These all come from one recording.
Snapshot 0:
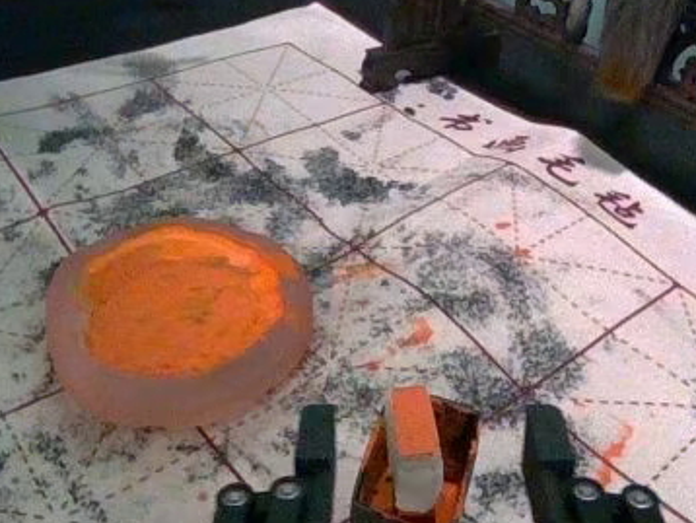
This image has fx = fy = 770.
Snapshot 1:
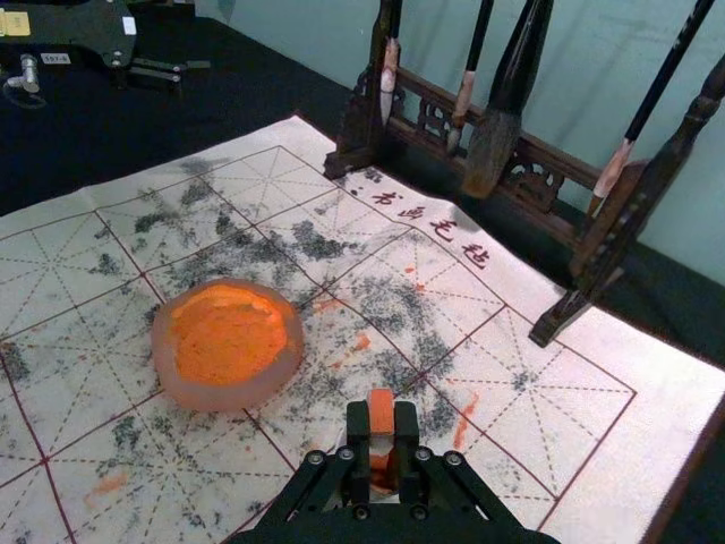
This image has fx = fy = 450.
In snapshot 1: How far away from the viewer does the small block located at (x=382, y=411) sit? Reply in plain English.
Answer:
150 mm, roughly.
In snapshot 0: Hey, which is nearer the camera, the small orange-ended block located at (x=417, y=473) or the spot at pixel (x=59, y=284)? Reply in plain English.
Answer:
The closer one is the small orange-ended block located at (x=417, y=473).
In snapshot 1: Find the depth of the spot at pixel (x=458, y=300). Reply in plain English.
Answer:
The spot at pixel (x=458, y=300) sits about 336 mm away.
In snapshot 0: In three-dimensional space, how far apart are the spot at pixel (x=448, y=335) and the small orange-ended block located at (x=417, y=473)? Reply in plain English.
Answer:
Estimated: 119 mm.
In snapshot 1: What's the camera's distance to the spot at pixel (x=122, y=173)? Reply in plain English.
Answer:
Estimated at 433 mm.
